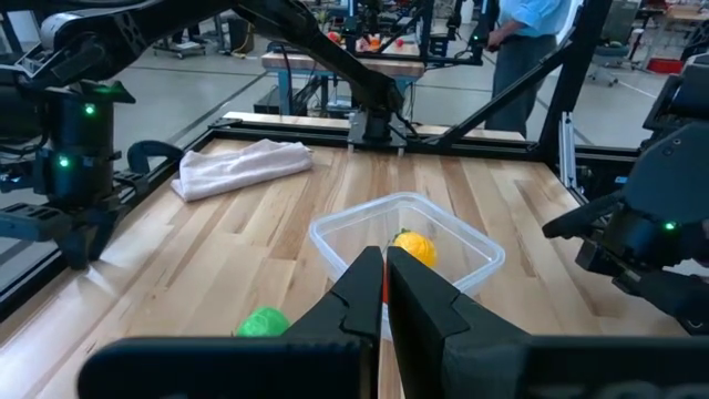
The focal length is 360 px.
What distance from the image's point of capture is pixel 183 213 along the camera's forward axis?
21.66 inches

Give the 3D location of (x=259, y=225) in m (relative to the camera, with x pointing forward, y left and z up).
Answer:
(0.534, 0.145, -0.034)

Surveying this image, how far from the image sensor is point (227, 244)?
49.3cm

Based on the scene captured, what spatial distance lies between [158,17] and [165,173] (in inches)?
12.71

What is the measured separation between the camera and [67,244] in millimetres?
390

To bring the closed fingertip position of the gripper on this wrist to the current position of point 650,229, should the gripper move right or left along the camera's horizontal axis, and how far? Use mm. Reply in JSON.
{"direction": "right", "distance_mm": 237}

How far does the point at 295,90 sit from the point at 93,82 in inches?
69.66

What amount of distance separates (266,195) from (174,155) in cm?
21.2

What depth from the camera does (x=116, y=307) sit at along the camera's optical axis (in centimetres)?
39.0

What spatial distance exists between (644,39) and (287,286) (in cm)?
680.4

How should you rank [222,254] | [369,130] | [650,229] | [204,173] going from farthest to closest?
[369,130] > [204,173] > [222,254] > [650,229]

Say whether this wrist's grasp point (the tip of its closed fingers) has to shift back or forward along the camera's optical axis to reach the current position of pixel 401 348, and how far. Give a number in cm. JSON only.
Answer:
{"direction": "back", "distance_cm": 2.3}

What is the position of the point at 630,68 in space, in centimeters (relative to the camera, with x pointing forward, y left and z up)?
(517.3, -399.1, 196.2)

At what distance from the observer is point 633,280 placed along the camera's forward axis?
32.2 centimetres

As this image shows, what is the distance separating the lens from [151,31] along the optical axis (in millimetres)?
379

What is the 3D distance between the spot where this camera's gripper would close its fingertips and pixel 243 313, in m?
0.331

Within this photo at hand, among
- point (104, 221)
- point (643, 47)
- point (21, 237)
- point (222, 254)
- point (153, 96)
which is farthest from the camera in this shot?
point (643, 47)

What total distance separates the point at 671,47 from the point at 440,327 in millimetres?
7038

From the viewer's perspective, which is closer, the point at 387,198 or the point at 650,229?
the point at 650,229

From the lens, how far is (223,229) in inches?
20.44

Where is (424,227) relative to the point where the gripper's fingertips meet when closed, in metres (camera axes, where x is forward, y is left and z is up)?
(0.383, -0.082, -0.015)

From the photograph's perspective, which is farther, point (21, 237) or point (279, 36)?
point (279, 36)

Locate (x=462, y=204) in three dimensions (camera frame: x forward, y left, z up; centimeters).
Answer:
(60.7, -17.8, -0.3)

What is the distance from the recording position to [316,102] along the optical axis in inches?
109.60

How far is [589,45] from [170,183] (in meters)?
0.790

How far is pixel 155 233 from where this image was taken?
1.662 ft
